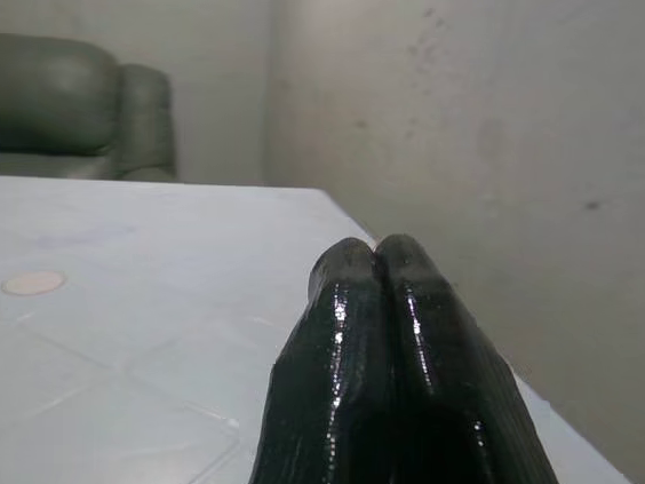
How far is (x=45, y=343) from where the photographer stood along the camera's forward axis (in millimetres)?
368

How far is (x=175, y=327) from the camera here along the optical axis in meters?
0.406

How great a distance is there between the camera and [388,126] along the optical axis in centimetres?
87.6

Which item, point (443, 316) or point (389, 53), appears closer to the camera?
point (443, 316)

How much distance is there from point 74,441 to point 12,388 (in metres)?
0.074

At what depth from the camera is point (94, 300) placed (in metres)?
0.435

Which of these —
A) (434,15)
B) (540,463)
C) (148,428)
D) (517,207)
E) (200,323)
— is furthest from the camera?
(434,15)

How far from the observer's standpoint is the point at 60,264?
495 millimetres

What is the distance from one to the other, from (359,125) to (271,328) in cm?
65.0

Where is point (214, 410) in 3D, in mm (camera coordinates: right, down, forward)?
(-72, 112, 317)

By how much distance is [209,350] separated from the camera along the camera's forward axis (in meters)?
0.380

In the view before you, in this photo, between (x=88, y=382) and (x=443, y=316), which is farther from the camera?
(x=88, y=382)

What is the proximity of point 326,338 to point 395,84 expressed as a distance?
2.809ft

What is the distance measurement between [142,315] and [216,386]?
0.123 metres

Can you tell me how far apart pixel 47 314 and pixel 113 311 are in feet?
0.172

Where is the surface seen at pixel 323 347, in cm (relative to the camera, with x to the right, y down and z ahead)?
(0.0, 1.4, 6.4)

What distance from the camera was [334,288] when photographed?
7.2 centimetres

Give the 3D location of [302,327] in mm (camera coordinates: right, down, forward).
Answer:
(-3, 13, 70)

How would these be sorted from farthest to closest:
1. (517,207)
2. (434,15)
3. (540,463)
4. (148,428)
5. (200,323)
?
(434,15) → (517,207) → (200,323) → (148,428) → (540,463)

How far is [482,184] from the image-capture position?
65.4 cm

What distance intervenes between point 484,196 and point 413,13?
37.5cm

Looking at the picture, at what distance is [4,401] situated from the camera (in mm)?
309

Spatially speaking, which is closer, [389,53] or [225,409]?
[225,409]
